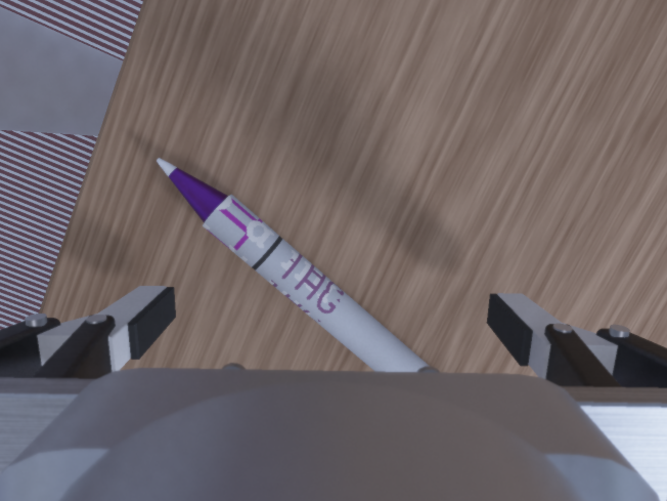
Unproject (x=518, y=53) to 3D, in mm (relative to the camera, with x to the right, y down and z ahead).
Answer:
(61, -65, 145)

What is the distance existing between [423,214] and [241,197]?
2.49 inches

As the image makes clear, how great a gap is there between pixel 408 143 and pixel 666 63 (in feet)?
0.299

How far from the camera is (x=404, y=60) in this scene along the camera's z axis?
145 mm

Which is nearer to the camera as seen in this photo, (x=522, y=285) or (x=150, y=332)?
(x=150, y=332)

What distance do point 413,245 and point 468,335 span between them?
0.134ft

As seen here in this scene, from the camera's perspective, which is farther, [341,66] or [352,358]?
[352,358]

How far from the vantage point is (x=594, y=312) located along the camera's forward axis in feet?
0.543

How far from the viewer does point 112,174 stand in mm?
151

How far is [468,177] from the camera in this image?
0.154 m

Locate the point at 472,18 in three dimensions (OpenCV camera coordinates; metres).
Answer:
(0.045, -0.075, 0.142)

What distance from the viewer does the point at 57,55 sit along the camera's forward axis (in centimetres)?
35.3

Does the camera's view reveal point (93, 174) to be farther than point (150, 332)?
Yes

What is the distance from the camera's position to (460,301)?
163mm

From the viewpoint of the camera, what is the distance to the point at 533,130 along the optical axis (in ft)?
0.493

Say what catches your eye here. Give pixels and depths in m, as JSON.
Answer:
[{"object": "marker", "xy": [294, 275], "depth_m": 0.146}]

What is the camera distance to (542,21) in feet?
0.468

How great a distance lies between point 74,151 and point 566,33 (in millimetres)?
972
